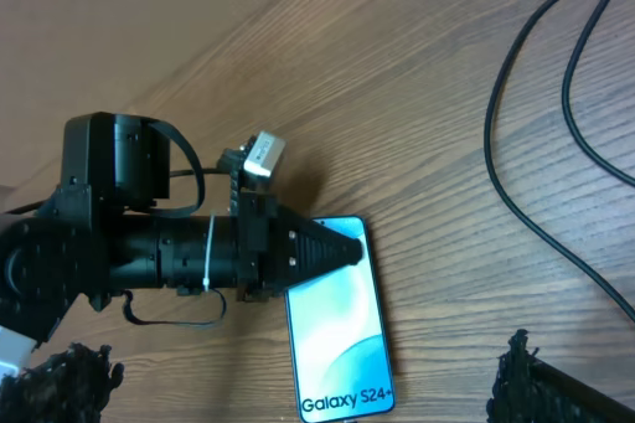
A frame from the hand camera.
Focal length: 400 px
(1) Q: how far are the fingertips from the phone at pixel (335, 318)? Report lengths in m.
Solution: 0.226 meters
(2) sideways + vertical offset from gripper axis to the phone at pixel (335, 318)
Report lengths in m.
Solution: 0.022 meters to the right and 0.129 meters down
